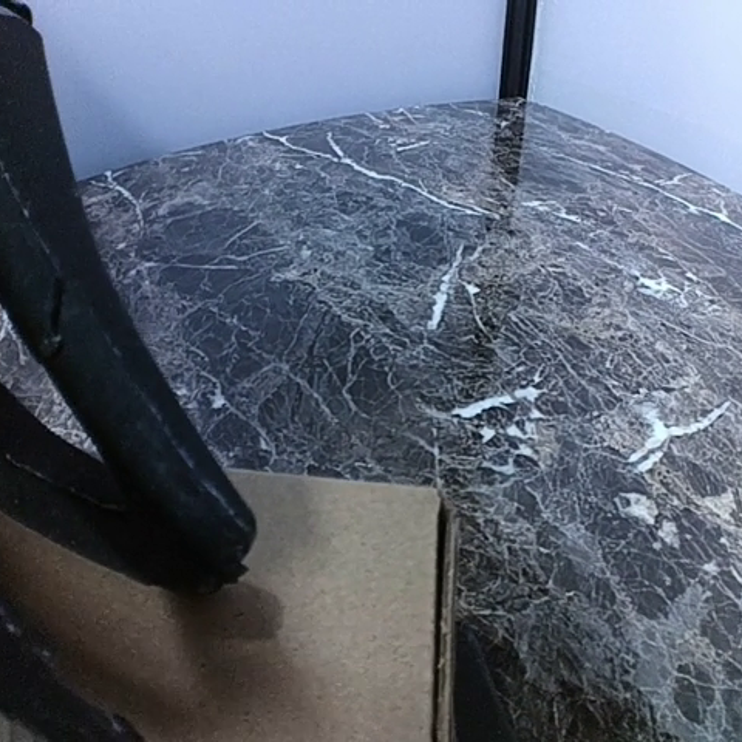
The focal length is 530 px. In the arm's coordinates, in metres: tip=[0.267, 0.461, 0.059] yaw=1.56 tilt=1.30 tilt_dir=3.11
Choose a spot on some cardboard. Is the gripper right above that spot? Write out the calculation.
Cardboard: pixel (317, 619)
Spot straight below the gripper: (427, 641)
Error right in the image ≈ -0.015 m
Error up in the image ≈ -0.013 m (measured in the arm's xy plane; from this camera angle, the point appears above the landing spot)
Image right, in the arm's axes = (cos(yaw), sin(yaw)) = (cos(1.56), sin(1.56)) = (0.011, 1.000)
Image up, in the arm's axes = (-sin(yaw), cos(yaw)) = (-1.000, 0.011)
Move = error right × image right + error up × image up = -0.015 × (0.011, 1.000) + (-0.013) × (-1.000, 0.011) = (0.013, -0.015) m
New position = tip + move = (0.267, 0.461) + (0.013, -0.015) = (0.280, 0.446) m
Distance to move = √(0.013² + (-0.015)²) = 0.01985 m
Lined up (within 0.02 m)? 0.01985 < 0.02, so yes
